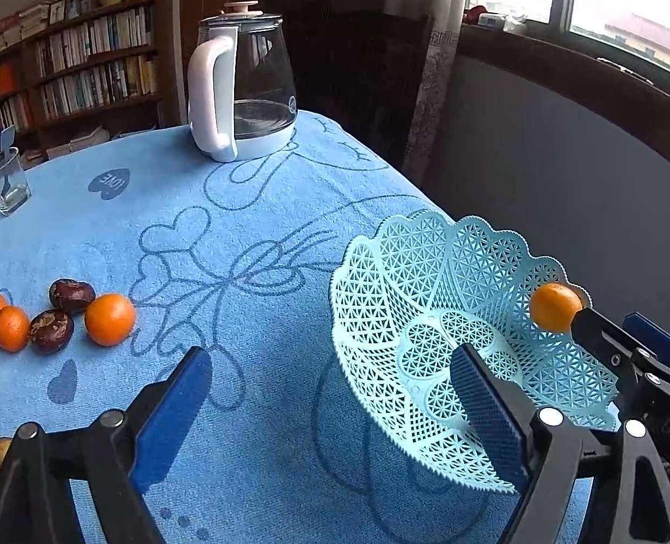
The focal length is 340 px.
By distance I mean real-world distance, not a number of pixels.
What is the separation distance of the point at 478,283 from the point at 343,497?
195mm

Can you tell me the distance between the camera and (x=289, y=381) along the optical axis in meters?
0.21

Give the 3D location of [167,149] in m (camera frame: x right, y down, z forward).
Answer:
(-0.242, -0.175, 0.415)

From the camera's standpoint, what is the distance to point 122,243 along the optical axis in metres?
0.28

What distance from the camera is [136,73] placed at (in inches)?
48.14

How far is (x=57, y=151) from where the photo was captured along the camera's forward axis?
4.200 feet

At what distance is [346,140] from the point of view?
1.518ft

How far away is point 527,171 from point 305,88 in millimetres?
1283

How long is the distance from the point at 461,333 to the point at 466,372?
15.2 cm

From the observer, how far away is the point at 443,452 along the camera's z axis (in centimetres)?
16.5

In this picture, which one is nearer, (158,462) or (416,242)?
(158,462)

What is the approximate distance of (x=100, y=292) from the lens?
23.7cm

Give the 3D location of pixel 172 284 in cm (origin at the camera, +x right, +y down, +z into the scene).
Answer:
(-13.3, 1.2, 25.1)

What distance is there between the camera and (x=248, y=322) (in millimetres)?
236

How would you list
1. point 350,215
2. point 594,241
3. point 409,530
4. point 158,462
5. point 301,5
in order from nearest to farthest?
point 158,462, point 409,530, point 350,215, point 594,241, point 301,5

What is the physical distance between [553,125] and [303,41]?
1.44m

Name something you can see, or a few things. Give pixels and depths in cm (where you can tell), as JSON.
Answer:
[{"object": "glass kettle", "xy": [242, 88]}, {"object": "orange", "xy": [555, 307], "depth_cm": 20.6}, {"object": "light blue lattice basket", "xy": [422, 290], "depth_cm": 25.9}, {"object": "drinking glass", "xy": [5, 181]}]

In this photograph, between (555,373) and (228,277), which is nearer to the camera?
(555,373)
